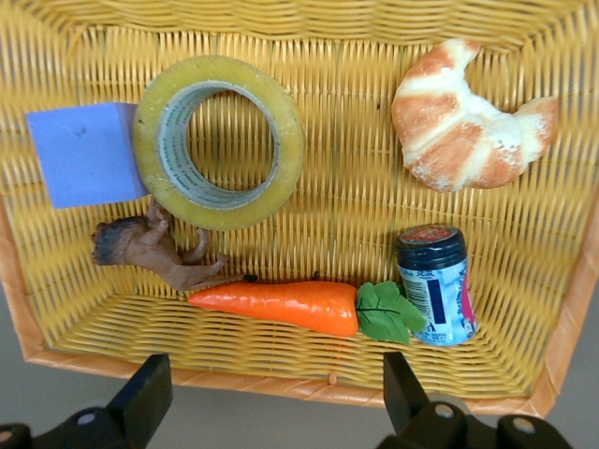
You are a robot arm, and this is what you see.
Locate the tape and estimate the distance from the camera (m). column 285, row 150, 0.230 m
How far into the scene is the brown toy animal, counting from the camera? 0.280 m
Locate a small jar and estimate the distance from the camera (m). column 435, row 285, 0.247 m
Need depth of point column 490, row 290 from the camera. 0.287 m
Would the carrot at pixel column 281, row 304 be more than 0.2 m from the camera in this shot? yes
